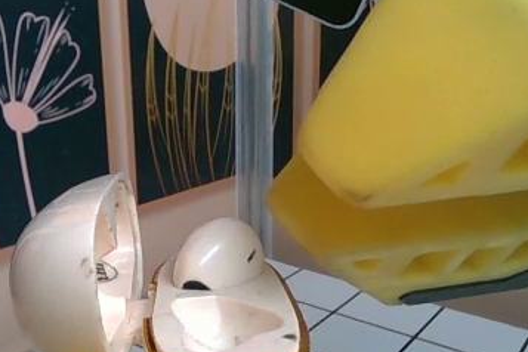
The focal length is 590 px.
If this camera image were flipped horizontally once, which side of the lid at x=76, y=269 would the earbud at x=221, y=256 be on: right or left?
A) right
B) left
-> B) left
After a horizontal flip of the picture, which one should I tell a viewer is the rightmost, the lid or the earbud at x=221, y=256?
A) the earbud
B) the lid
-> B) the lid
